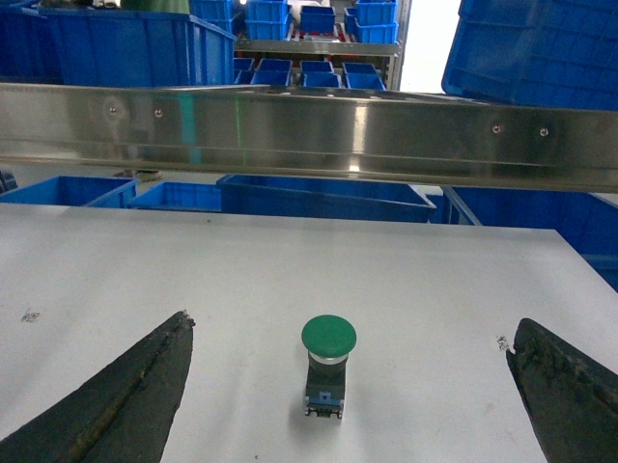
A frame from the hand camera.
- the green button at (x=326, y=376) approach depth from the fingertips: 10.9 centimeters
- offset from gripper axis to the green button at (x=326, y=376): left: 0.2 centimeters and down: 14.7 centimeters
